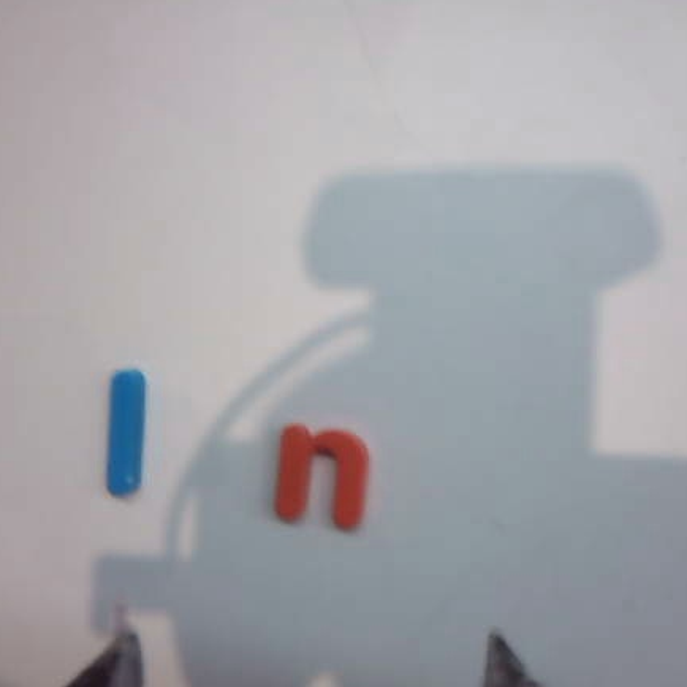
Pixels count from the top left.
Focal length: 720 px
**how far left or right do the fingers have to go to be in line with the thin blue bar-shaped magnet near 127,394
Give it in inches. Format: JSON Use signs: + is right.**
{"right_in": -2}

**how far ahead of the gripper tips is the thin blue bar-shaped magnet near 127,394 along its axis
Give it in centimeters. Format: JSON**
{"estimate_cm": 9}

